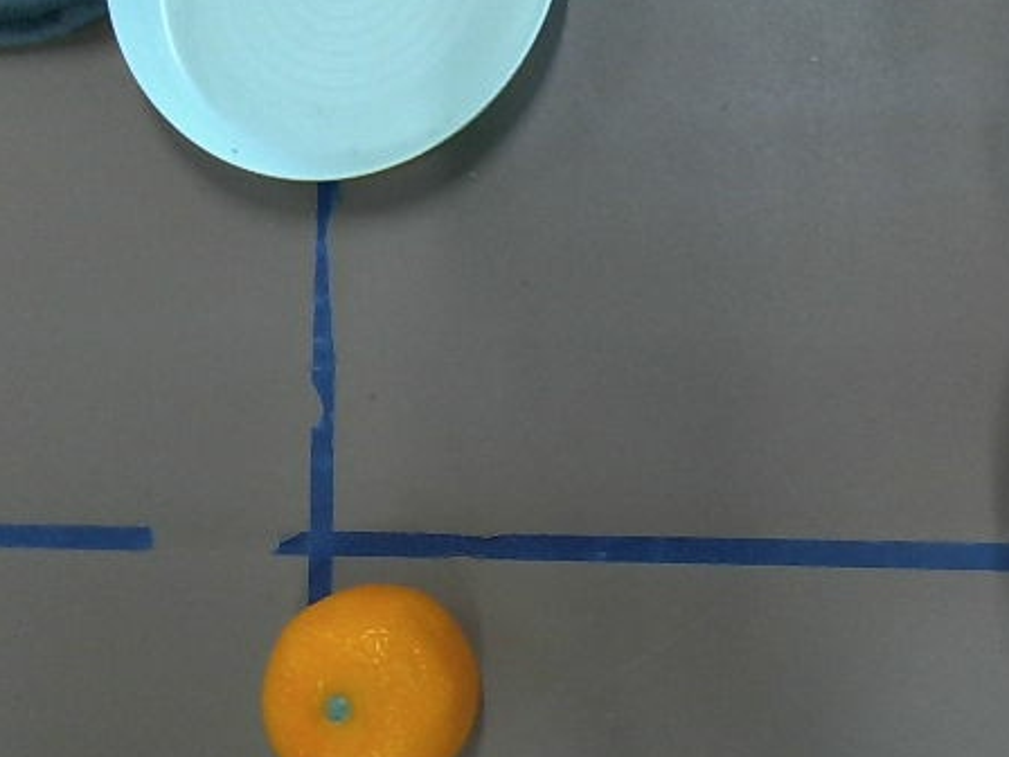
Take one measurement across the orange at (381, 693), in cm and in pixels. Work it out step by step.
Physical span ≈ 7.5 cm
Opposite edges: (262, 693), (480, 693)
Span in the image = 480 - 262 = 218 px
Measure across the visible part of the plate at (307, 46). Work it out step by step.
Physical span ≈ 16.3 cm
Opposite edges: (122, 48), (528, 48)
Span in the image = 528 - 122 = 406 px
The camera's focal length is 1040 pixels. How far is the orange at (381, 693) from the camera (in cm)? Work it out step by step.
Depth = focal length · physical span / span in the image = 1040 · 7.5 / 218 = 35.8 cm
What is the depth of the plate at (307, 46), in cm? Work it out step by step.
Depth = focal length · physical span / span in the image = 1040 · 16.3 / 406 = 41.8 cm
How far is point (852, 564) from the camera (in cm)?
37.8
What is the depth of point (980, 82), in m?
0.38
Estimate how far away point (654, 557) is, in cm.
38.9
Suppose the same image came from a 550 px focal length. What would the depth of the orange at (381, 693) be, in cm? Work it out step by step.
Depth = focal length · physical span / span in the image = 550 · 7.5 / 218 = 18.9 cm
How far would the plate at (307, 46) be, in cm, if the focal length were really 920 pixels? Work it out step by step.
Depth = focal length · physical span / span in the image = 920 · 16.3 / 406 = 36.9 cm
